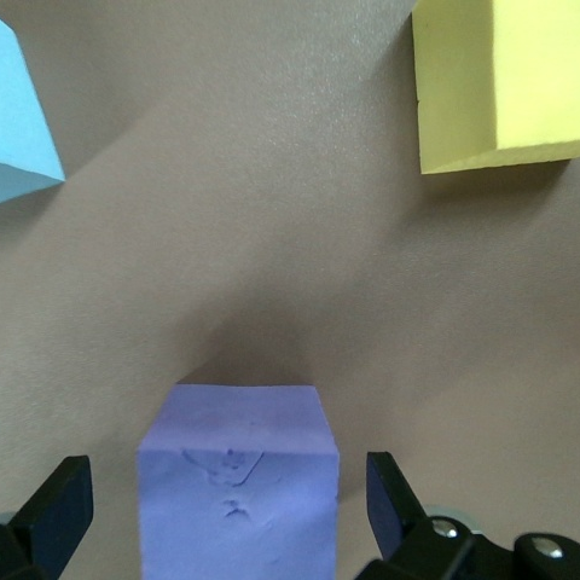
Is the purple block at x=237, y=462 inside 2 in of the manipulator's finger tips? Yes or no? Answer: yes
